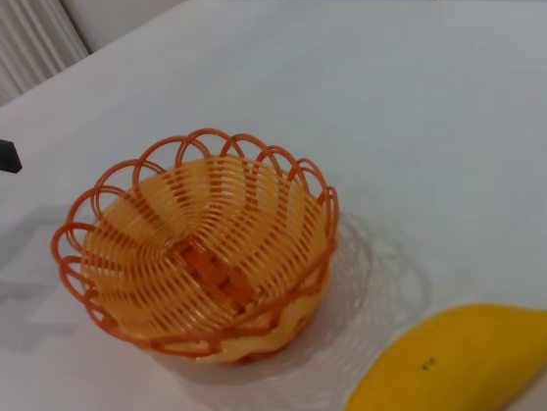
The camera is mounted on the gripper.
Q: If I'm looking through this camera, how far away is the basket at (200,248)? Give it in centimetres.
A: 35.4 cm
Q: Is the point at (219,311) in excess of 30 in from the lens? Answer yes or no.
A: No
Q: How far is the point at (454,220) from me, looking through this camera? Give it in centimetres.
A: 33.4 cm
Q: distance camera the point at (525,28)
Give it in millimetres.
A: 483 mm
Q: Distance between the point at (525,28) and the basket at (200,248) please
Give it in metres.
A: 0.324 m
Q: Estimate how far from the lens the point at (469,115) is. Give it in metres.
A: 0.412 m
